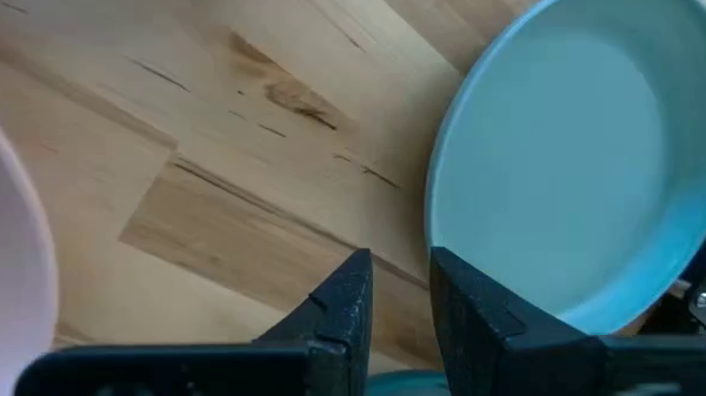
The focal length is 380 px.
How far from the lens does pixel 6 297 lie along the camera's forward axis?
0.438 ft

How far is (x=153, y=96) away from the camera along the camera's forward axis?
135 millimetres

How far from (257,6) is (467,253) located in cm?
14.1

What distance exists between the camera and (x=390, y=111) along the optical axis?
16.1cm

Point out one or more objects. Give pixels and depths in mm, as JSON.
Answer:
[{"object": "sage green plate", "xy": [584, 152], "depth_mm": 195}]

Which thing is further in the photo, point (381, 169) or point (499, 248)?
point (499, 248)

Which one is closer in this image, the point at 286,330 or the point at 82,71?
the point at 286,330

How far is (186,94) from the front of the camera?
0.138 meters

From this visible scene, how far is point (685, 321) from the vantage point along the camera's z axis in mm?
232

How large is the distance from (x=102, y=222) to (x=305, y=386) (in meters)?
0.138

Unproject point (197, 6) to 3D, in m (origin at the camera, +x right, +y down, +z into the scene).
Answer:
(-0.053, -0.065, 0.131)

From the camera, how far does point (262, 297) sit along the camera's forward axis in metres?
0.169

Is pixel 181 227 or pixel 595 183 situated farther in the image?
pixel 595 183

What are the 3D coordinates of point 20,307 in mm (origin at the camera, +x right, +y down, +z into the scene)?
(-111, 37, 130)

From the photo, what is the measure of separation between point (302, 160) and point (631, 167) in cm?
18.5

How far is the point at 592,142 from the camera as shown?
7.68 inches

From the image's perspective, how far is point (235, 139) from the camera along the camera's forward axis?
0.147 m

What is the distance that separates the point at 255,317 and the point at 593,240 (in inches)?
7.47
